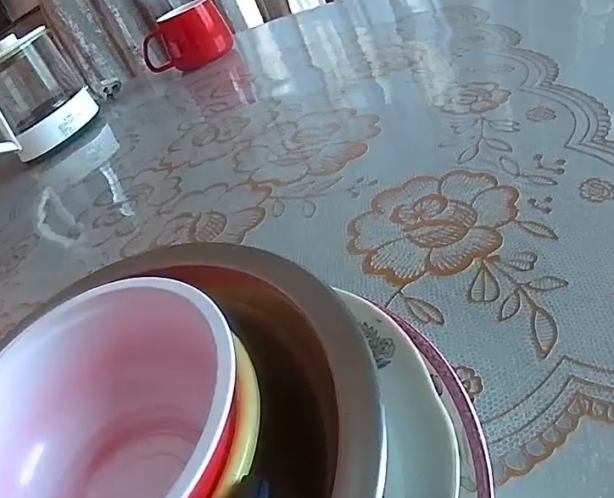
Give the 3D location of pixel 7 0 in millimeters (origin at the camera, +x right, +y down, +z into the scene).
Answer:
(-1147, -1047, 1649)

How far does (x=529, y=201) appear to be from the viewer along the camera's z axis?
25.1 centimetres

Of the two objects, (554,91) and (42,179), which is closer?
(554,91)

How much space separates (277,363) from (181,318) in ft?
0.108

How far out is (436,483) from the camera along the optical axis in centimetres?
11.8

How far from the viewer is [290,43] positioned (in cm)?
61.3

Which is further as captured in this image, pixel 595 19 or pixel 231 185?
pixel 595 19

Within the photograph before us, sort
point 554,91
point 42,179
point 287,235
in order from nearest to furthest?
point 287,235, point 554,91, point 42,179

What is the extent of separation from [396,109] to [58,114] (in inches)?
18.39

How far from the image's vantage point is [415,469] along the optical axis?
12.2cm

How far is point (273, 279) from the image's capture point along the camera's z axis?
15.5 centimetres

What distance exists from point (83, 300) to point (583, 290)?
0.634 feet

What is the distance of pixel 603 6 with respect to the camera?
0.455 meters

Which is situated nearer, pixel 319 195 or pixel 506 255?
pixel 506 255

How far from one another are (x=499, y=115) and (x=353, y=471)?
29.1 cm

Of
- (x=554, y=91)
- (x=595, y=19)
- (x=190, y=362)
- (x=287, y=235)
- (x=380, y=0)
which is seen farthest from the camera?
(x=380, y=0)

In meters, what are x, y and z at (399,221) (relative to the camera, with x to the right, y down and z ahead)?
(0.048, -0.015, 0.272)

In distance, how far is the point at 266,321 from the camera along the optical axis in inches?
5.97

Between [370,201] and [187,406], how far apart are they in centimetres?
17.3

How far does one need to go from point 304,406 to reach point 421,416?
3.2cm

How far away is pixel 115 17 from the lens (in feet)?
5.542

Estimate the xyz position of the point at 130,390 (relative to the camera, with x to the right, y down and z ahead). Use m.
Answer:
(-0.061, 0.046, 0.166)

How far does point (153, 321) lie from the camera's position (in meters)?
0.159
